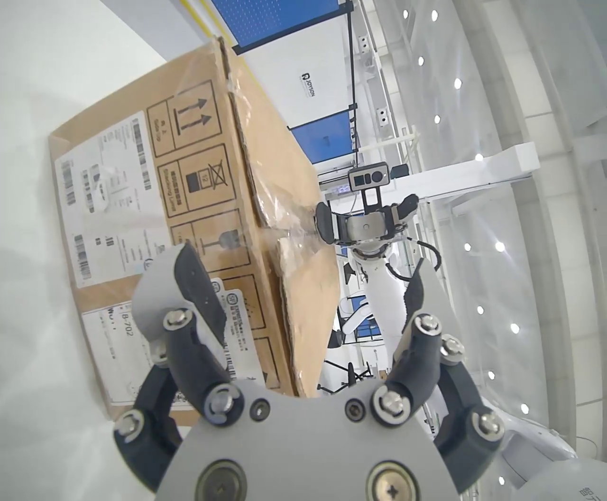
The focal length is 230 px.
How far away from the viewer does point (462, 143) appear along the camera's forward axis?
17.115 feet

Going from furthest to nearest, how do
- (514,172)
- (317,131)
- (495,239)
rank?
1. (495,239)
2. (514,172)
3. (317,131)

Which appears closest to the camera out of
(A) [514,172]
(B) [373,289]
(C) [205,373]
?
(C) [205,373]

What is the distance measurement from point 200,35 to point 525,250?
21.111ft

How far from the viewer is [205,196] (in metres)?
0.13

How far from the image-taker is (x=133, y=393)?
0.15 meters

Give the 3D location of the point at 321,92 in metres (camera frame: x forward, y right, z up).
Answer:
(2.606, 0.166, 1.852)

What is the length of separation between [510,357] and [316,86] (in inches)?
275.84

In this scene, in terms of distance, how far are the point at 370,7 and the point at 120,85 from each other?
8.17 meters

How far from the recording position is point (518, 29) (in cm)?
379.1

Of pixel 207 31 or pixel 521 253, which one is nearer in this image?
pixel 207 31

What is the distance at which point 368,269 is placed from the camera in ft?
1.41

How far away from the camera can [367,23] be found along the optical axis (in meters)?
5.28

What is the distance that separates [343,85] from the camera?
253.4 centimetres

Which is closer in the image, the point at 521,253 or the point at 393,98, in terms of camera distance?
the point at 521,253

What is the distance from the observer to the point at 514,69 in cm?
389.7

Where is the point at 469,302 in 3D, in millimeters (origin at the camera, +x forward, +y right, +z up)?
(5803, 4248, -1377)

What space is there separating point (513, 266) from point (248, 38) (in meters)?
6.37

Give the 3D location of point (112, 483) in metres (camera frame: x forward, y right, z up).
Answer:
(0.156, -0.153, -0.182)

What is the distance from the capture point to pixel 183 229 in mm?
136

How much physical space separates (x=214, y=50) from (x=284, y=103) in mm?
3043

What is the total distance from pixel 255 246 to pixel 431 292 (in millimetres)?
90
